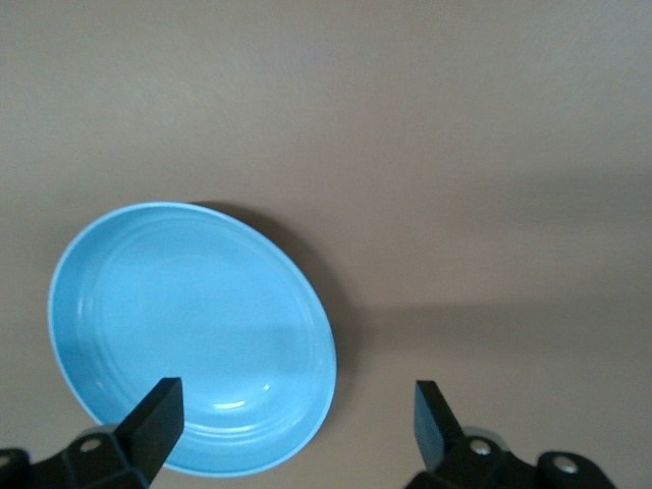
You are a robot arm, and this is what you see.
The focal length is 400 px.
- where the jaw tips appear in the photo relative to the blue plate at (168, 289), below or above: below
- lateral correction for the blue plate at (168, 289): left
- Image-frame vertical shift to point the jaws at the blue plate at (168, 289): up
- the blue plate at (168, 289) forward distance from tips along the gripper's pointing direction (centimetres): 10.8
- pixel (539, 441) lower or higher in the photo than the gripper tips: lower
